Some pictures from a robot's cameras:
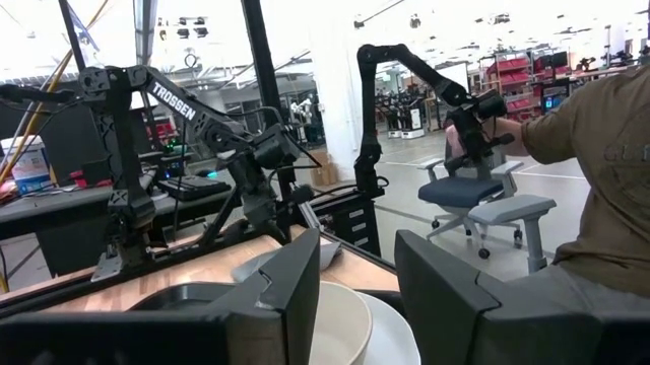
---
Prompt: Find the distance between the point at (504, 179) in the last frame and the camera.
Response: Around 204.5 centimeters

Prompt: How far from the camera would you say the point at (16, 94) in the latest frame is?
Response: Around 101.6 centimeters

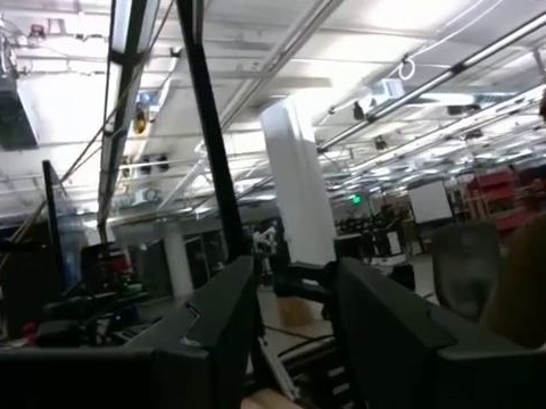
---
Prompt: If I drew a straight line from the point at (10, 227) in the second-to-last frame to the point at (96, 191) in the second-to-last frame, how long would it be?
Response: Around 21.8 centimeters

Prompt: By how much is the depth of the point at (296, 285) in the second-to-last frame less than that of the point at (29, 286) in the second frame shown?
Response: 121.1 centimeters

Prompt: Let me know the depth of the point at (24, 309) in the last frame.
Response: Around 125.7 centimeters

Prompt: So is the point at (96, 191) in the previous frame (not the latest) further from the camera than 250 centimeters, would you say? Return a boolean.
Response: False

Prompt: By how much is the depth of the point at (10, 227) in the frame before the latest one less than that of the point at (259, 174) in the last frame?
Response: 423.0 centimeters

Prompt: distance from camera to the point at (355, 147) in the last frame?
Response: Around 520.6 centimeters

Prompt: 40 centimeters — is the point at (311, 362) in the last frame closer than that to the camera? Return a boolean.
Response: False

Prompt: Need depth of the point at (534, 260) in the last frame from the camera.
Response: Around 63.8 centimeters

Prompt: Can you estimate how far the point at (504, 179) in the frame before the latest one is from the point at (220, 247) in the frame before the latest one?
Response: Around 188.7 centimeters

